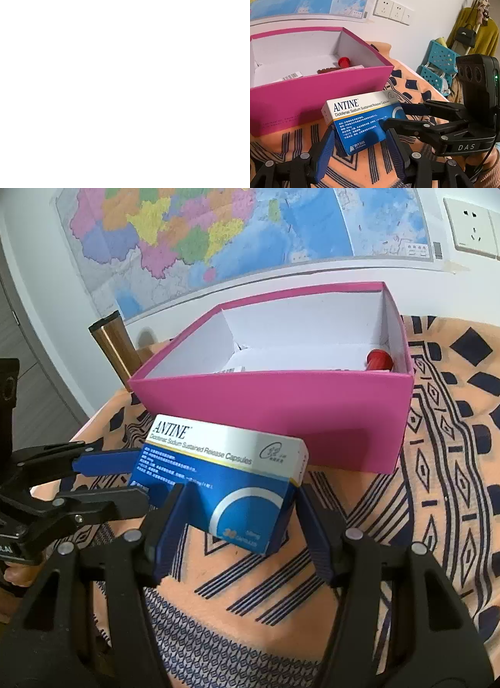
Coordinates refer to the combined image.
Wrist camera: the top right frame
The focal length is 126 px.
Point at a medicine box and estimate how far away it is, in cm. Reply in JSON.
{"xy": [360, 120], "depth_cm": 13.2}
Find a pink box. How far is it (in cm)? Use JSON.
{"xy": [311, 98], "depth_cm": 18.1}
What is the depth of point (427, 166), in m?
0.062
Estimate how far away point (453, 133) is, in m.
0.092
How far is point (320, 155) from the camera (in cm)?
7.7
